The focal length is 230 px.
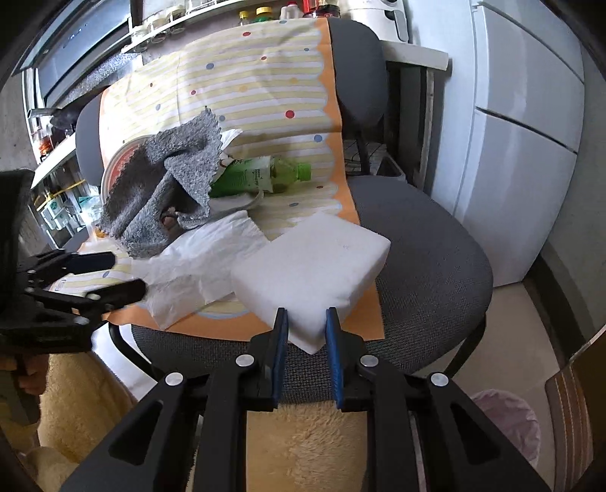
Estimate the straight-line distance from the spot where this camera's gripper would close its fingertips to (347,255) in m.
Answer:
0.053

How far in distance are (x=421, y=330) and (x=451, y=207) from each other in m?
0.509

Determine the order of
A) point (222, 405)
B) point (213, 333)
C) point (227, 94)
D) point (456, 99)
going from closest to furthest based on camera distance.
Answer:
1. point (222, 405)
2. point (213, 333)
3. point (227, 94)
4. point (456, 99)

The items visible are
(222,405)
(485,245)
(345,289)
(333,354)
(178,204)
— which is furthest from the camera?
(485,245)

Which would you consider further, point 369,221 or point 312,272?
point 369,221

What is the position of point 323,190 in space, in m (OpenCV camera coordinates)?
(0.030, -0.114, 0.378)

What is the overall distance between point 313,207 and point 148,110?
41.9 centimetres

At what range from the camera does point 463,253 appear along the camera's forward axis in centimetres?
21.9

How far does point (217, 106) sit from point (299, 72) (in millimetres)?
158

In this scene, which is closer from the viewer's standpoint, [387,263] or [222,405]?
[222,405]

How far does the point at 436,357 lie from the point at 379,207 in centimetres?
21.1

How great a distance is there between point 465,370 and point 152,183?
84.1 cm

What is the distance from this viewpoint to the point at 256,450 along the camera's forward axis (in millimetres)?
140

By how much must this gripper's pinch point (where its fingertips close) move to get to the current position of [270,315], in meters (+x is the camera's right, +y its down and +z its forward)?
(-0.022, -0.002, 0.005)

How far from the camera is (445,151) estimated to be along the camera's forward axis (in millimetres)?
508

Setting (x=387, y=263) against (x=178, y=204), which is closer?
(x=387, y=263)

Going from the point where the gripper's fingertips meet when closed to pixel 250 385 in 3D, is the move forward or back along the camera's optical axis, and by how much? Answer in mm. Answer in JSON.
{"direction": "back", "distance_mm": 60}

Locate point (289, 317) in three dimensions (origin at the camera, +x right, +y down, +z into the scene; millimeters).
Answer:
(-8, 32, 123)

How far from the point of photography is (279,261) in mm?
153

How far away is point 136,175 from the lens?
0.807 feet

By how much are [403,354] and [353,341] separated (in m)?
0.098

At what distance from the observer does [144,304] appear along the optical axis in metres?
0.200

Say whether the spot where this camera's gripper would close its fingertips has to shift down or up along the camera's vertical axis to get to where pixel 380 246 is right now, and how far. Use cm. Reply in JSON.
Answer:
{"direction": "up", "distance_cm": 4.5}

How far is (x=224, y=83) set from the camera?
1.023ft

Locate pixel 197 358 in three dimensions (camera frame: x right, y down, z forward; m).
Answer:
(-0.091, 0.085, 0.169)

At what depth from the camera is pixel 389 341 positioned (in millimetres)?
167

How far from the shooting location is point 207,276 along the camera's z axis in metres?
0.198
